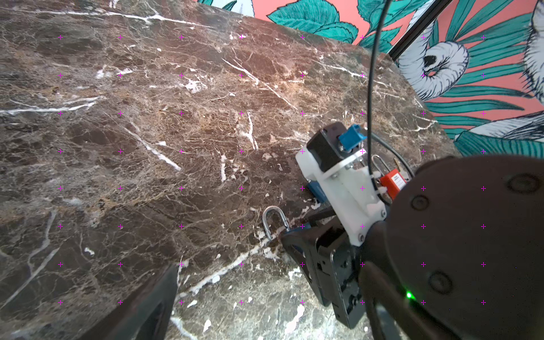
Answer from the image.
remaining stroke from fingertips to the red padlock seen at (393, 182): 23.1 centimetres
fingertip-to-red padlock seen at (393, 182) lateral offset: right 23.4 centimetres
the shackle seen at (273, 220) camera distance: 25.2 centimetres
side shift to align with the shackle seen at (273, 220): right 1.2 centimetres
